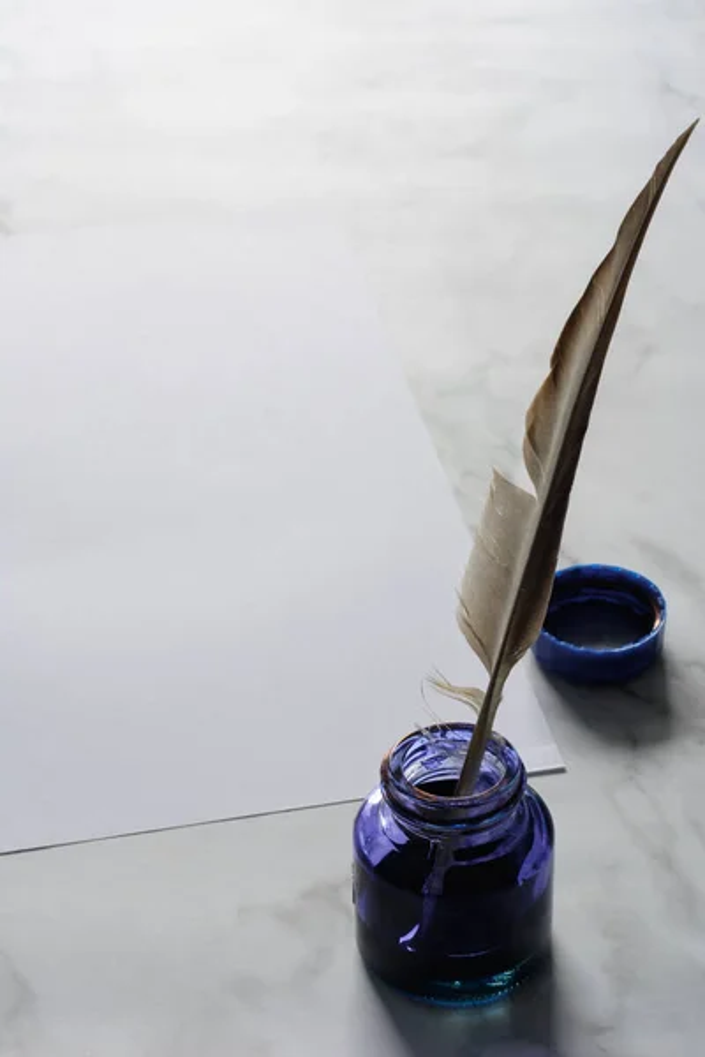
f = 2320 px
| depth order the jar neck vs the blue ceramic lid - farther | The blue ceramic lid. |
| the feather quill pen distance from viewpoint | 55 cm. |
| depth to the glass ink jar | 57 cm. |
